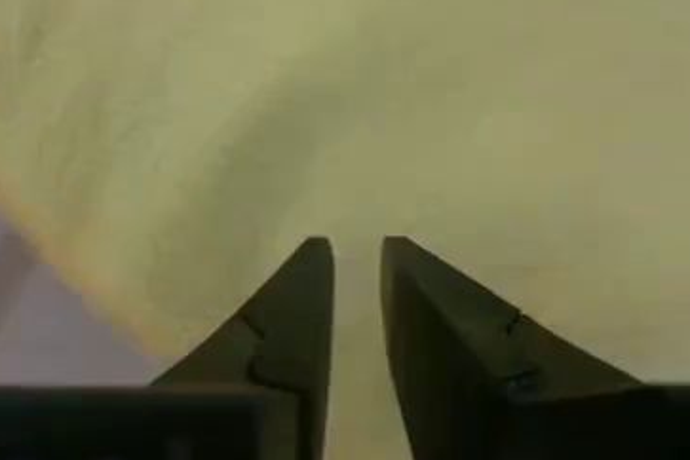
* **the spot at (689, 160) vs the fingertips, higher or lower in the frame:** Higher.
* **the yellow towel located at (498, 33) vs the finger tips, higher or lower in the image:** Higher.
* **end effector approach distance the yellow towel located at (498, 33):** 3.1 centimeters.
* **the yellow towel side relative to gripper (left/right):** Right.
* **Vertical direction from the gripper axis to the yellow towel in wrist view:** Up.
